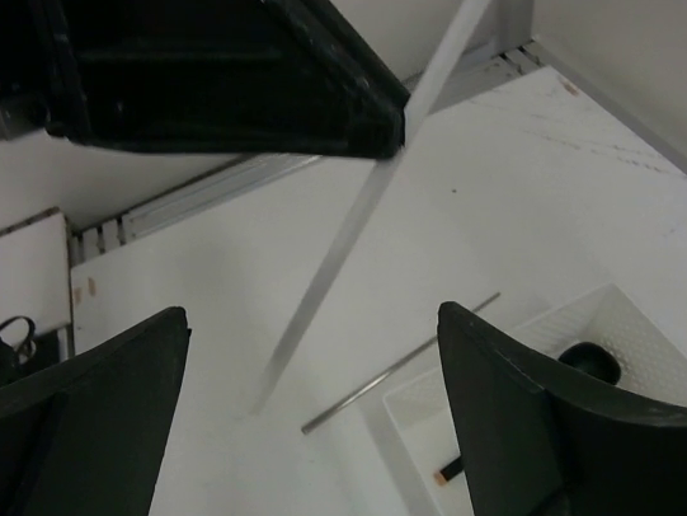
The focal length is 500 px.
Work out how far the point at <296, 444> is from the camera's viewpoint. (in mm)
458 millimeters
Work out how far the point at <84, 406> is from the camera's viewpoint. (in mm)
86 millimeters
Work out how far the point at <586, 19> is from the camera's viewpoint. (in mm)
630 millimeters
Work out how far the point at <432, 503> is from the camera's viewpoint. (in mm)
410 millimeters
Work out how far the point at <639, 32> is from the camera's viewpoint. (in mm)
561 millimeters
